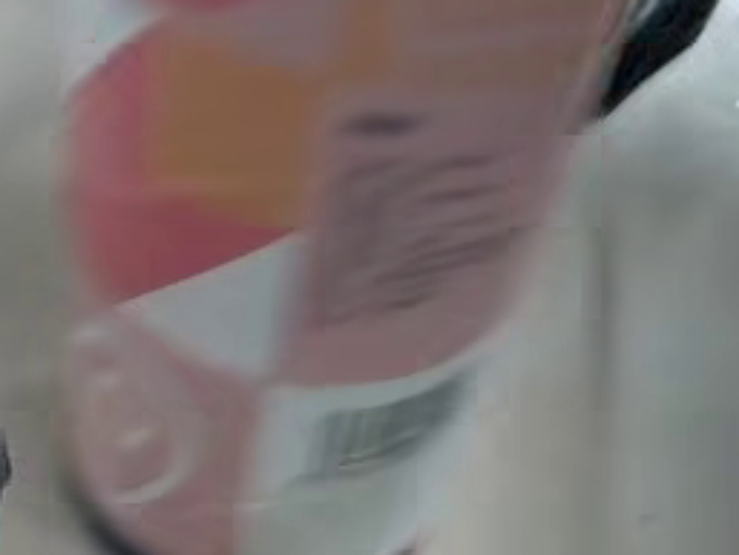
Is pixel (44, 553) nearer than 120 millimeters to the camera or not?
nope

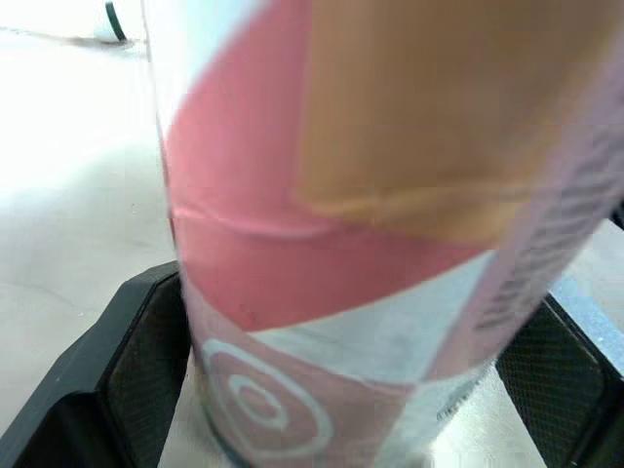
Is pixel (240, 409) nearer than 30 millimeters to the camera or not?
nope

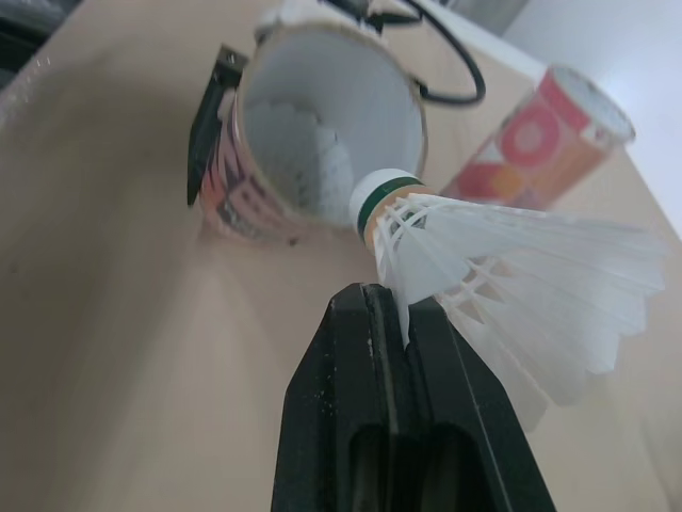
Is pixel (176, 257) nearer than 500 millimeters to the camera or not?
yep

